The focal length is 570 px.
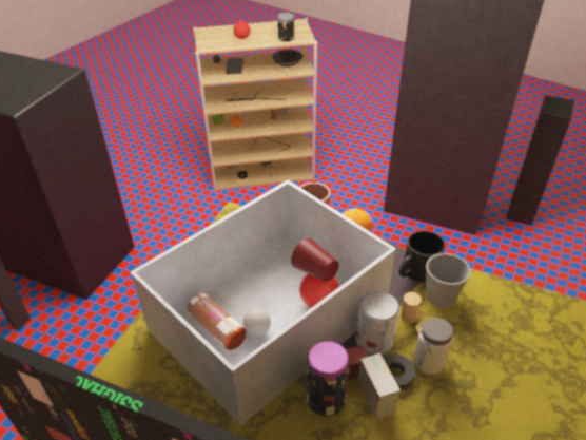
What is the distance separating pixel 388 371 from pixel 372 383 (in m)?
0.04

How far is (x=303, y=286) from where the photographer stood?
1.16 meters

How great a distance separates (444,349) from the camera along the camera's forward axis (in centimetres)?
102.9

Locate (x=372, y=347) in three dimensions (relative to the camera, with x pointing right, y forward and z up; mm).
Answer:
(153, 1097, -246)

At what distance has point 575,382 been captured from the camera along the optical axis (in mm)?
1065

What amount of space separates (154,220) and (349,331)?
1.88 m

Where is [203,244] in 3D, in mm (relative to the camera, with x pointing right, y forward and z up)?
(-180, 1156, -49)

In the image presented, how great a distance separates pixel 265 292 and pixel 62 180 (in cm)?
122.4

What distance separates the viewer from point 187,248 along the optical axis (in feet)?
3.70

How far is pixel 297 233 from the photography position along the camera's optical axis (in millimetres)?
1324

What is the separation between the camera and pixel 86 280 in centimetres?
239.5

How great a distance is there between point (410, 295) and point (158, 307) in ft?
1.63

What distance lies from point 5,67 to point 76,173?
44.6 cm

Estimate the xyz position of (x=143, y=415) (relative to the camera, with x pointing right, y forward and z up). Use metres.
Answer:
(-0.178, 0.670, -0.233)

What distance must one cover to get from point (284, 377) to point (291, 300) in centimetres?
22.4

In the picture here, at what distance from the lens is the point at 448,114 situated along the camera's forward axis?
7.868 feet

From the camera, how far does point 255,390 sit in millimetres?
976

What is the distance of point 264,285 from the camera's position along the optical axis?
1.25 metres
